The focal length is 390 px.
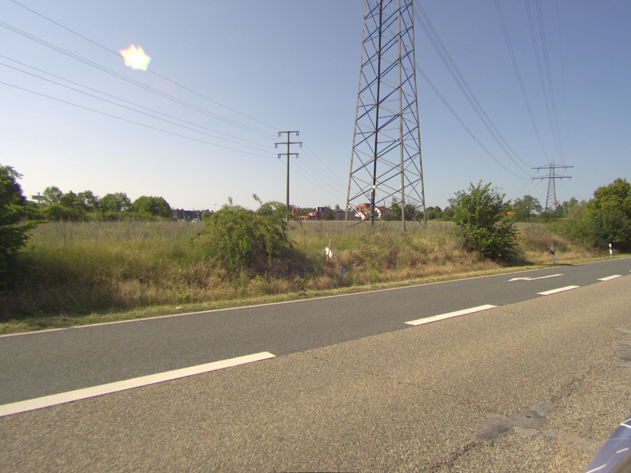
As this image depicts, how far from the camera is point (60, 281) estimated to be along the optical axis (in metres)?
9.42

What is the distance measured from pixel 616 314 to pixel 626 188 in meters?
50.3

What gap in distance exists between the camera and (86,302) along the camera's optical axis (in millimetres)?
8838

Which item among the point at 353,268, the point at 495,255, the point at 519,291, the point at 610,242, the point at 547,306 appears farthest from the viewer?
the point at 610,242

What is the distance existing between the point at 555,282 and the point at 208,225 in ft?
38.9

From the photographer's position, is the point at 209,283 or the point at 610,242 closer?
the point at 209,283

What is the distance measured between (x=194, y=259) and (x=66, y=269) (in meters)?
3.36

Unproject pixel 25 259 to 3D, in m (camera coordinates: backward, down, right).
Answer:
(-9.66, 0.53, -7.11)

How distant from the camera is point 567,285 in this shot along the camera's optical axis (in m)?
12.7

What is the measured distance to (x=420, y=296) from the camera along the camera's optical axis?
10.1 metres

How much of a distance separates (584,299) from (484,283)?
353 centimetres

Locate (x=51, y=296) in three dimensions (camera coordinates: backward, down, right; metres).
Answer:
(-8.59, 1.25, -5.74)

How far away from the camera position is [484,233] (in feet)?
72.4

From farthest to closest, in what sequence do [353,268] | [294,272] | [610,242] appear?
1. [610,242]
2. [353,268]
3. [294,272]

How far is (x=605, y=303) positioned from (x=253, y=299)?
841cm

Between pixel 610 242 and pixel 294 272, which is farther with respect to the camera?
pixel 610 242

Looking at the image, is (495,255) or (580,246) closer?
(495,255)

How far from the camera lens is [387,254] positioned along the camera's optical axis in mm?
17325

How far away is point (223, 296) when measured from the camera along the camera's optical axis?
1085 centimetres

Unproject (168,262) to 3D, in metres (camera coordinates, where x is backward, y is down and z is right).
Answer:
(-11.55, 0.73, -4.31)

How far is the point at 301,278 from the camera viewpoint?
43.6 feet

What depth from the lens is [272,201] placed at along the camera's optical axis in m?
13.8

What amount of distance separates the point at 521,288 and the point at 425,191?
30.8 metres
